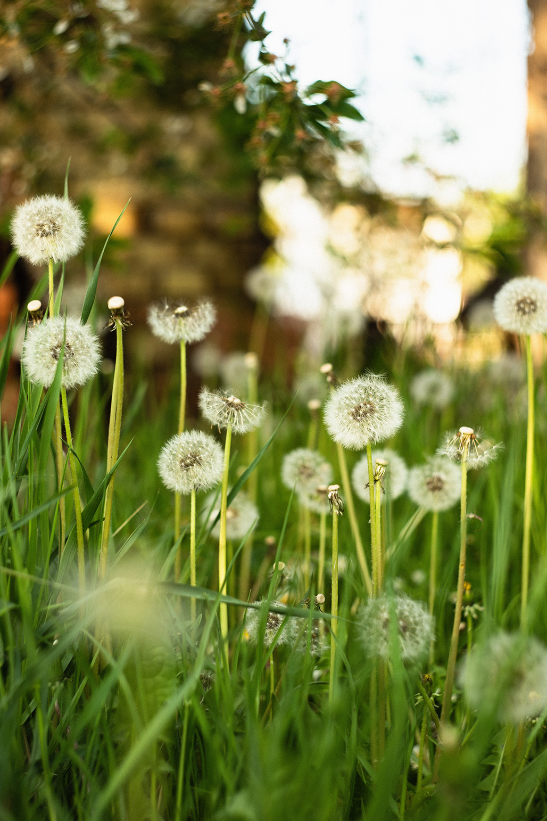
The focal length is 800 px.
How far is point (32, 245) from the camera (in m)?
0.45
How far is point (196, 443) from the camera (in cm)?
46.1
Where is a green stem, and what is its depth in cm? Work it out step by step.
Location: (457, 616)
Opposite edges: (436, 778), (465, 448)
Apparent size = sqrt((465 - 436)^2 + (778 - 448)^2) = 331 px
Actual size: about 18.0 cm
Distance = focal length * actual size / apparent size = 800 * 18.0 / 331 = 43.5 cm
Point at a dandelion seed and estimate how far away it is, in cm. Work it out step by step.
Location: (363, 411)
Opposite edges: (327, 429), (398, 395)
Apparent size = sqrt((398 - 327)^2 + (429 - 395)^2) = 79 px
Actual size: about 4.4 cm
Distance = focal length * actual size / apparent size = 800 * 4.4 / 79 = 44.6 cm
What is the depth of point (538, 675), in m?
0.38
